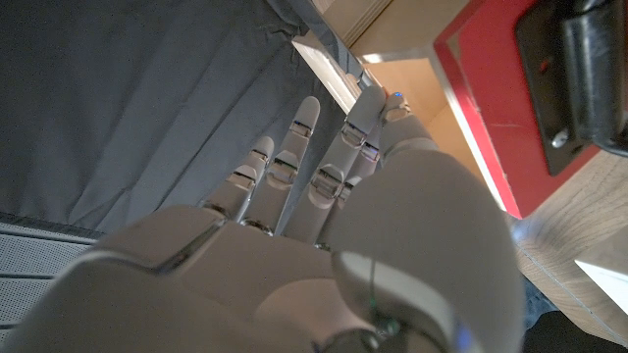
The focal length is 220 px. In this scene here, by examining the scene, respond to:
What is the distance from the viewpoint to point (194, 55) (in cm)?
45.9

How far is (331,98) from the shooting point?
0.655m

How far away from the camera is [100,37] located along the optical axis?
391 mm

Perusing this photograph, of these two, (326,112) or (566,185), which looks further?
(326,112)

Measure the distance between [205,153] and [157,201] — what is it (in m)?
0.207

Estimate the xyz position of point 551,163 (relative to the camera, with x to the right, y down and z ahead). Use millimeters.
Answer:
(120, -10, 112)

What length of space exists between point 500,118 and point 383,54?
0.062 m

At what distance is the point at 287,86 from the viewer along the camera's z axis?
1.898 ft

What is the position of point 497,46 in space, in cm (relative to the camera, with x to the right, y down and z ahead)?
(6.7, -4.7, 8.1)

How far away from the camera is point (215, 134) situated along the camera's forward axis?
58.4cm

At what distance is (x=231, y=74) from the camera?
0.508 m

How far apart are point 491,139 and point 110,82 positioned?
0.618 meters

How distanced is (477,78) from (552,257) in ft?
1.529

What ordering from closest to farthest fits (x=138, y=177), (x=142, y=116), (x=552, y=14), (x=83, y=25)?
(x=552, y=14)
(x=83, y=25)
(x=142, y=116)
(x=138, y=177)

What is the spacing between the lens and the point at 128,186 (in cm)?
58.1

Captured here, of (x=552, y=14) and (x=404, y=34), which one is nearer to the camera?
(x=552, y=14)

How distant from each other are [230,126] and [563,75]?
0.607 m

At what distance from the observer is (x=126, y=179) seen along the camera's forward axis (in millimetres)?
567

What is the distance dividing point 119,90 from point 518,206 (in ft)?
2.105

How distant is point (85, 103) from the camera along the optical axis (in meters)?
0.440

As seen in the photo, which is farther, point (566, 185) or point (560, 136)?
point (566, 185)

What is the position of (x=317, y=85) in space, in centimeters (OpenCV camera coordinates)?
(-0.1, -25.5, 61.1)

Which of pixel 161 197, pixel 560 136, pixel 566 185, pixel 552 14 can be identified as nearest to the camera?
pixel 552 14
